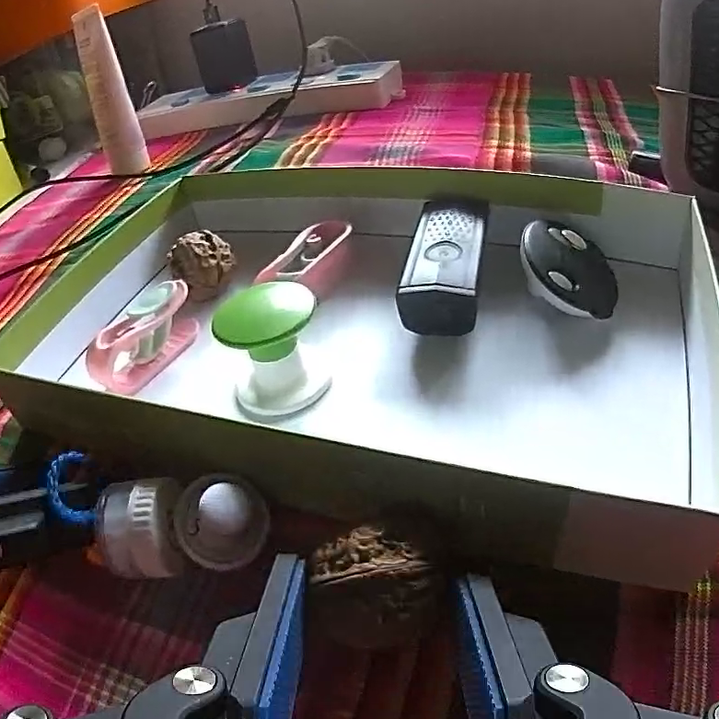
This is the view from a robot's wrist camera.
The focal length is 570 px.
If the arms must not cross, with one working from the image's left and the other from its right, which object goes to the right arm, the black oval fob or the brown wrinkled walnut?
the black oval fob
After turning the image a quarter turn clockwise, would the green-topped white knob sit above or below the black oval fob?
above
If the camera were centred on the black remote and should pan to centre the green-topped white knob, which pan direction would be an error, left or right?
right
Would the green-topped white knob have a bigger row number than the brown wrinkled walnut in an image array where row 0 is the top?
no
